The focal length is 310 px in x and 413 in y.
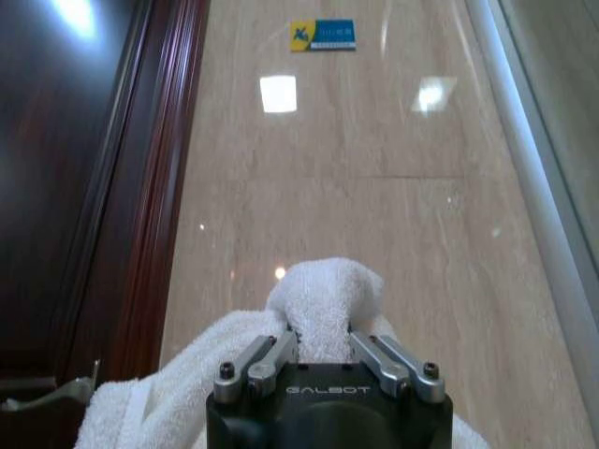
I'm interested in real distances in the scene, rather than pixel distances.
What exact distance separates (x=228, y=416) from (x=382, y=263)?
32.3cm

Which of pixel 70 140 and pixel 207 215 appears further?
pixel 70 140

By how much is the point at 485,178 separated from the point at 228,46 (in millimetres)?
463

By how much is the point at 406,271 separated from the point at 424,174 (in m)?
0.125

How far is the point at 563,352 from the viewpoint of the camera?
0.364 meters

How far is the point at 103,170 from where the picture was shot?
556 mm

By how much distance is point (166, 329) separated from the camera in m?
0.375

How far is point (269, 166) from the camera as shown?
457 millimetres

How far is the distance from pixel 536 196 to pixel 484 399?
232 mm

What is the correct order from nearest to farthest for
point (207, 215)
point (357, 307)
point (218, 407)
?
1. point (218, 407)
2. point (357, 307)
3. point (207, 215)

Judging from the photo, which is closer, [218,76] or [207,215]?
[207,215]

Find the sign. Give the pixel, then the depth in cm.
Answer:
[323, 35], 56.1 cm

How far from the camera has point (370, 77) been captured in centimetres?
52.2

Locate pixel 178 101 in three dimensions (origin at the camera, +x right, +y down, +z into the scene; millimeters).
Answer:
(-209, -161, 500)

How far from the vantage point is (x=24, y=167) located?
550mm

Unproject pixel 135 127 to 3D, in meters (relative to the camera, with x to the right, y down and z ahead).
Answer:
(-0.333, -0.153, 0.592)

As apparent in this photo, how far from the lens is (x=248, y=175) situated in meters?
0.452

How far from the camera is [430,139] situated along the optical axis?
1.558 ft
